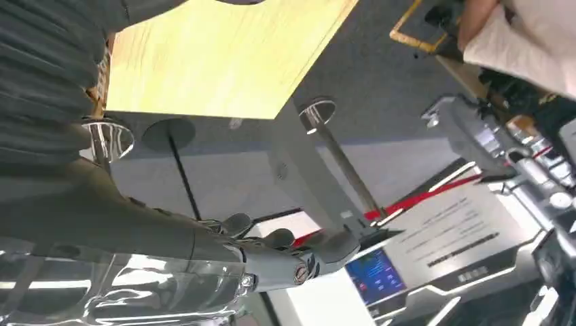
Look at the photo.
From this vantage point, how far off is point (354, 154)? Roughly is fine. Looks like 3.2 m.
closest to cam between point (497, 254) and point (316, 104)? Point (316, 104), I think.
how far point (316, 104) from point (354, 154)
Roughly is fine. 1.3 m or so.
